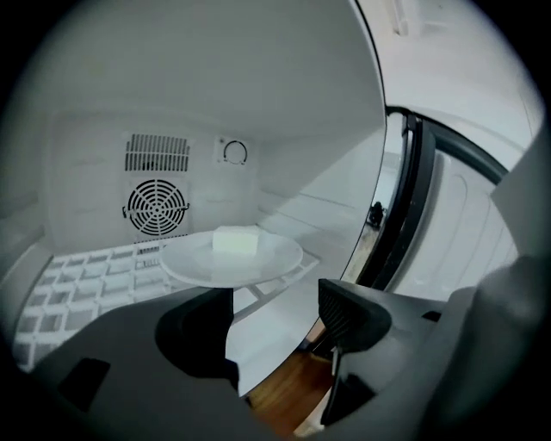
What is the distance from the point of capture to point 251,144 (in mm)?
229

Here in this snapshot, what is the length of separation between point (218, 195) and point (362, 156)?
0.767ft

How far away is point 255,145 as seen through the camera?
0.765ft

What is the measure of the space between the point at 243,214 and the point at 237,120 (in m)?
0.18

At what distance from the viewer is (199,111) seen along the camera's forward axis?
12.9 cm

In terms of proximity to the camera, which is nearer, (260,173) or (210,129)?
(210,129)

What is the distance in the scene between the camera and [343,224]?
0.532 ft

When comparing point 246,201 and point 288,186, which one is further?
point 246,201

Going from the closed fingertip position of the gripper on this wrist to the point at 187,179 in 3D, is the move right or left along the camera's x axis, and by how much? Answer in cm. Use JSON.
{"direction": "left", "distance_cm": 15.1}

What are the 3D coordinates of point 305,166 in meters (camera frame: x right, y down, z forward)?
(0.044, -0.081, 0.187)

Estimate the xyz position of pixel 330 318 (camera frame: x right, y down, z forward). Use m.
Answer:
(0.035, 0.065, 0.070)

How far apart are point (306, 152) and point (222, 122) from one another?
0.445 ft

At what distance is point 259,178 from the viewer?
258mm

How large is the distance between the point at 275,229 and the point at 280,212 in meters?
0.04

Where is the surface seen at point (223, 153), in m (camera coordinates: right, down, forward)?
(-0.093, -0.116, 0.205)

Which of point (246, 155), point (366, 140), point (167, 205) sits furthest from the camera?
point (246, 155)

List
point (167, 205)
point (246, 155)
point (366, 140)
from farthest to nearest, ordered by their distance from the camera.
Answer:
point (246, 155) > point (167, 205) > point (366, 140)

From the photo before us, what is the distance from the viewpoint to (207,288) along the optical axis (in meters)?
0.07

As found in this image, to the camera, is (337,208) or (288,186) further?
(288,186)

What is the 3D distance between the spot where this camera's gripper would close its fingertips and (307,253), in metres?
0.10

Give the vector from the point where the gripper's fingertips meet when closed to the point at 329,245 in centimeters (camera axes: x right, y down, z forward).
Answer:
(6.9, -1.7, 6.9)

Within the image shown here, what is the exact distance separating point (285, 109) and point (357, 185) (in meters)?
0.13

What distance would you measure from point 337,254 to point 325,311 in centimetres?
11.1

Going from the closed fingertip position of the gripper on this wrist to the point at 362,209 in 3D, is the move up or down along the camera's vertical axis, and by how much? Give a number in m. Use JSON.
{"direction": "up", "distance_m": 0.066}

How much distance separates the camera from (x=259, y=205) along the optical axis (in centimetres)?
26.6

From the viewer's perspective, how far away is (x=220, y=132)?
0.597 feet

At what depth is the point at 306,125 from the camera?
15.7 centimetres
